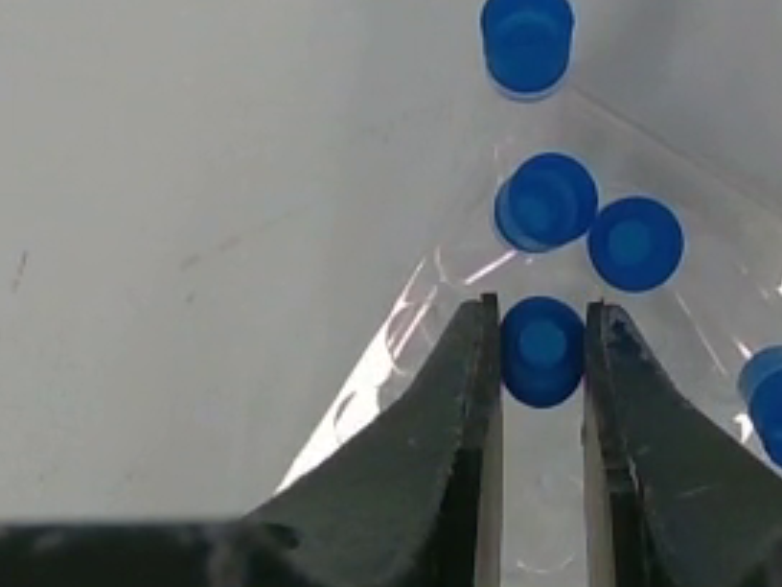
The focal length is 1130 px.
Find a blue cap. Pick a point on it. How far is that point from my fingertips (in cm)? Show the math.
Where the fingertips would meet: at (544, 328), depth ≈ 14.9 cm
Blue cap: at (524, 76), depth ≈ 17.0 cm
Forward = object depth - fingertip depth = 17.0 - 14.9 = 2.1 cm
Right of the fingertips ≈ -0.3 cm
Down from the fingertips ≈ -3.6 cm
Straight-line distance = √(forward² + right² + down²) = √(2.1² + (-0.3)² + (-3.6)²) = 4.2 cm
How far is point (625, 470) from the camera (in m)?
0.09
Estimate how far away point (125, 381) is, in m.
0.25
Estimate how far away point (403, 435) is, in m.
0.10
